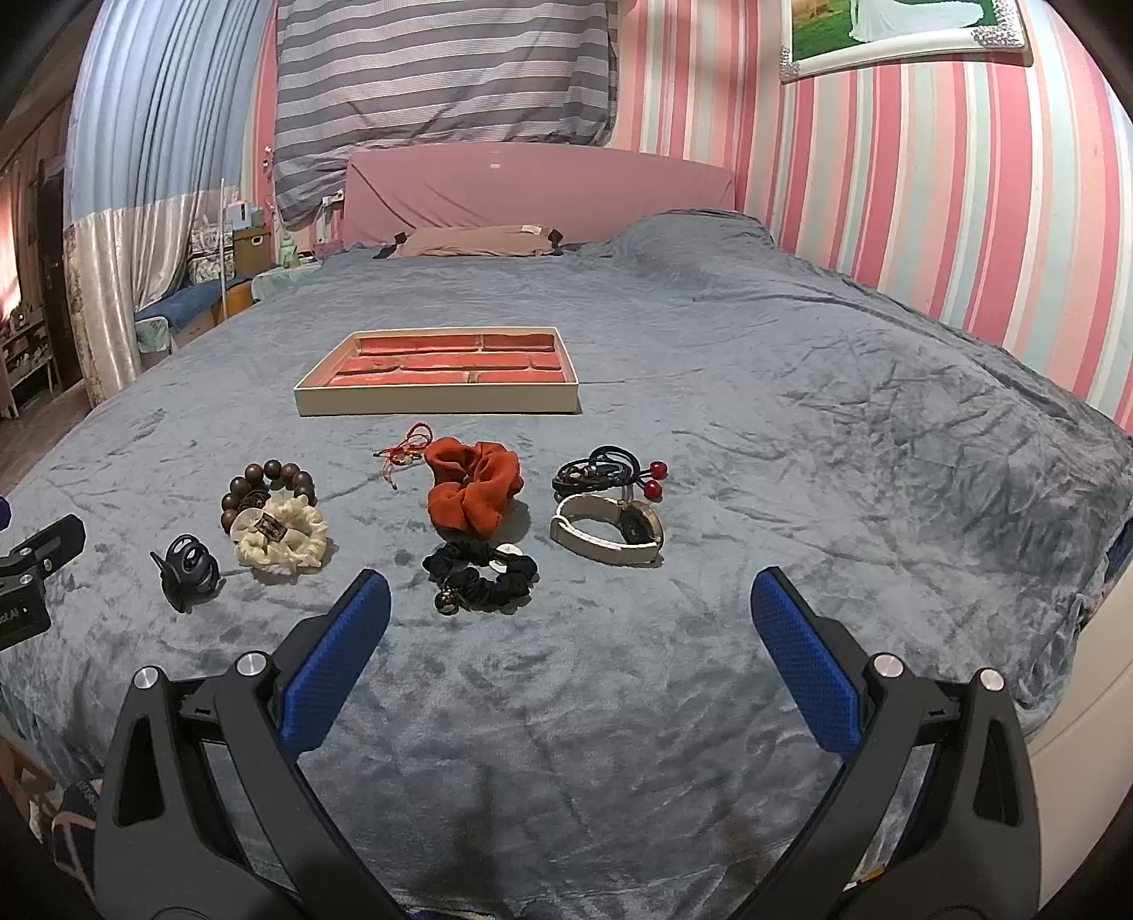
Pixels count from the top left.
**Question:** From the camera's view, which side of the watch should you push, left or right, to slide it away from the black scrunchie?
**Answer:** Left

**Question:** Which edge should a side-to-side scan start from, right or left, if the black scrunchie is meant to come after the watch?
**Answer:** Right

